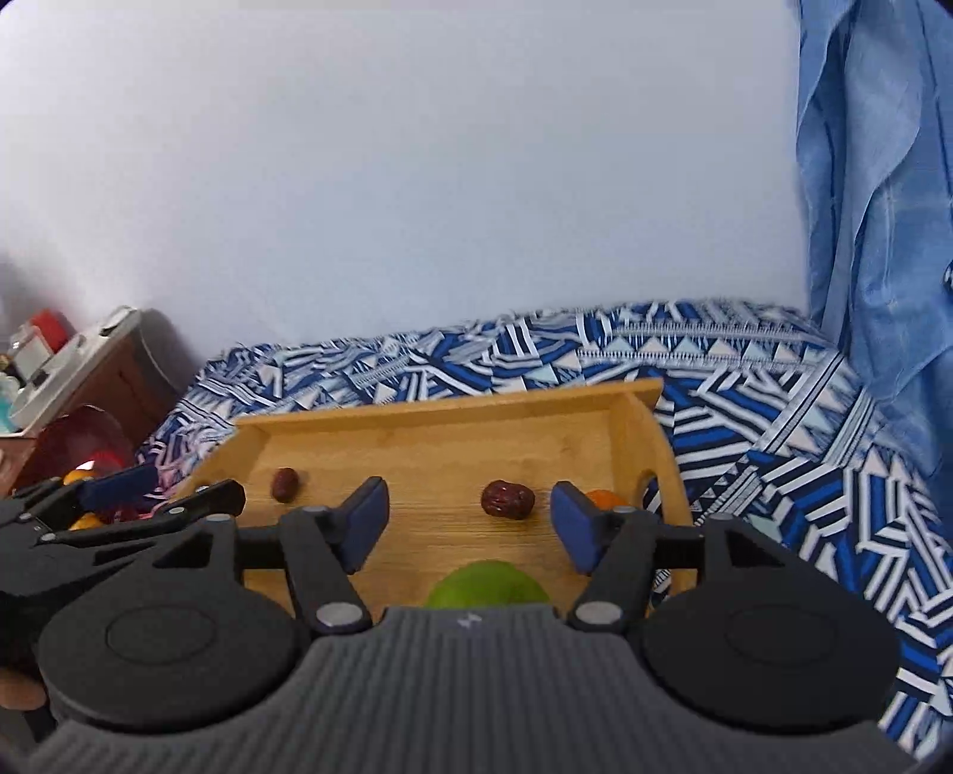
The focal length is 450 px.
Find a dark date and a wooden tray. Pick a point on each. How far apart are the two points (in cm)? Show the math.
Dark date: at (511, 501), depth ≈ 25.2 cm
Wooden tray: at (438, 452), depth ≈ 32.0 cm
Gap across the image ≈ 5.0 cm
Depth gap = 32.0 − 25.2 = 6.8 cm
Straight-line distance = √(gap across the image² + depth gap²) = √(5.0² + 6.8²) = 8.4 cm
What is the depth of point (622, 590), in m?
0.06
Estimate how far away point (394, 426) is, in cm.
35.1
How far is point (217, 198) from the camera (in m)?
0.47
